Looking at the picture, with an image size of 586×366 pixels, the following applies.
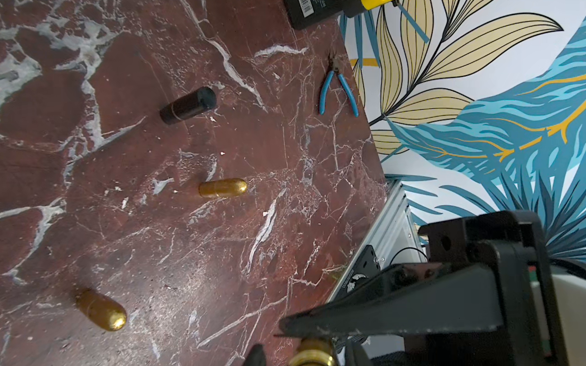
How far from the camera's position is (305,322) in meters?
0.113

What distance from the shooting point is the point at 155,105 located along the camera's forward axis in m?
0.326

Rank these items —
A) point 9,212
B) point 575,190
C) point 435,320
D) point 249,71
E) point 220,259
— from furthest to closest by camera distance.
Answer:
point 575,190, point 249,71, point 220,259, point 9,212, point 435,320

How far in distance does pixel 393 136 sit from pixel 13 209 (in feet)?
2.199

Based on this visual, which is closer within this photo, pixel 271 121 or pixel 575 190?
pixel 271 121

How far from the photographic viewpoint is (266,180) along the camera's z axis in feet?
1.432

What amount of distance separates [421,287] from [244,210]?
1.028 feet

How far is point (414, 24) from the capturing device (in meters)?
0.572

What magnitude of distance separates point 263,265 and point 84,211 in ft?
0.729

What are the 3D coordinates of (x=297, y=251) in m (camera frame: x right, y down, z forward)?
(0.008, 0.101, 0.474)

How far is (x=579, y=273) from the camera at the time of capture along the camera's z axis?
145mm

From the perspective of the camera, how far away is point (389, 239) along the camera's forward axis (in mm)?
700

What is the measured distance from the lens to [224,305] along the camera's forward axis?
14.73 inches

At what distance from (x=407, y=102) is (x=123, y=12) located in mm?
544

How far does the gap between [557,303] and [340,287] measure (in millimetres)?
456

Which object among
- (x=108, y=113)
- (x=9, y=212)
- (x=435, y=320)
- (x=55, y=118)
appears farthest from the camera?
(x=108, y=113)

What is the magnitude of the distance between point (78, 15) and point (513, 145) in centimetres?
69.2

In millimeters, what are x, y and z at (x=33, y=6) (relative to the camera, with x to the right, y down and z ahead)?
(-213, -136, 258)

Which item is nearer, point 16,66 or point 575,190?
point 16,66

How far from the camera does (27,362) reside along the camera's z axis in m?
0.243

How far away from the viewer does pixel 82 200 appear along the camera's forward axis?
0.902 feet

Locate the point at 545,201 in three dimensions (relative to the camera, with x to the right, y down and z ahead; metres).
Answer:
(0.511, 0.035, 0.589)

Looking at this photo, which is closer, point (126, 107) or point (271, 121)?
point (126, 107)
